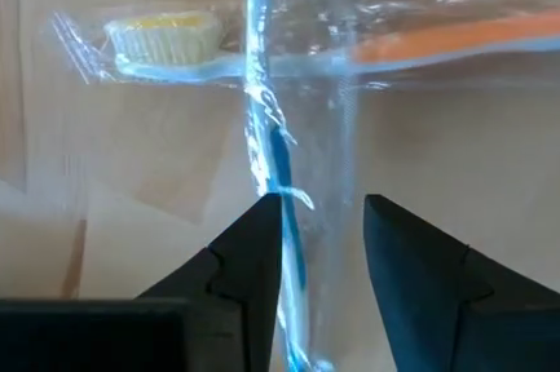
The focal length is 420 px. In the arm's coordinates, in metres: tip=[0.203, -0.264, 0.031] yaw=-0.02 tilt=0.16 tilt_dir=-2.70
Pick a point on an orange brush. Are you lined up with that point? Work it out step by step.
Orange brush: pixel (484, 30)
Where the gripper would land: (324, 167)
Offset right in the picture ≈ 0.039 m
Offset up in the picture ≈ 0.045 m
Picture right, in the arm's axes = (cos(yaw), sin(yaw)) = (cos(-0.02), sin(-0.02)) = (1.000, -0.020)
Picture up, in the arm's axes = (-sin(yaw), cos(yaw)) = (0.020, 1.000)
Move = offset right * picture right + offset up * picture up = 0.039 * (1.000, -0.020) + 0.045 * (0.020, 1.000) = (0.040, 0.044) m
New position = tip + move = (0.203, -0.264) + (0.040, 0.044) = (0.243, -0.220) m
Distance to move = sqrt(0.040^2 + 0.044^2) = 0.059 m
Lined up (within 0.02 m)? 0.059 >= 0.02, so no
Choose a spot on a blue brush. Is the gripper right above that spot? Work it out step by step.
Blue brush: pixel (277, 153)
Where the gripper would land: (324, 167)
Offset right in the picture ≈ -0.015 m
Offset up in the picture ≈ 0.006 m
Picture right, in the arm's axes = (cos(yaw), sin(yaw)) = (cos(-0.02), sin(-0.02)) = (1.000, -0.020)
Picture up, in the arm's axes = (-sin(yaw), cos(yaw)) = (0.020, 1.000)
Move = offset right * picture right + offset up * picture up = -0.015 * (1.000, -0.020) + 0.006 * (0.020, 1.000) = (-0.015, 0.006) m
New position = tip + move = (0.203, -0.264) + (-0.015, 0.006) = (0.188, -0.258) m
Distance to move = sqrt((-0.015)^2 + 0.006^2) = 0.016 m
Lined up (within 0.02 m)? 0.016 < 0.02, so yes
